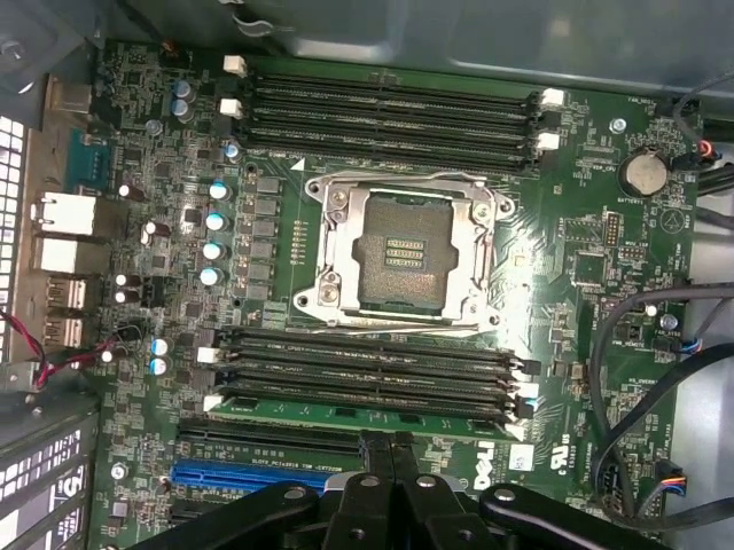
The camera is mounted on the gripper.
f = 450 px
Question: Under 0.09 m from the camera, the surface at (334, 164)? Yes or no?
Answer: no

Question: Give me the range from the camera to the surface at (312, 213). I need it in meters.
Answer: approx. 0.223 m

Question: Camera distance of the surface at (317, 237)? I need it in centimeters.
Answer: approx. 22.3 cm

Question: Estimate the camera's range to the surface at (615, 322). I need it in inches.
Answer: approx. 8.5 in

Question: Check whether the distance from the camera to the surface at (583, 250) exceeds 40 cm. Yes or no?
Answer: no

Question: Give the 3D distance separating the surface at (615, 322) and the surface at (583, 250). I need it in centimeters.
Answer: approx. 3.8 cm

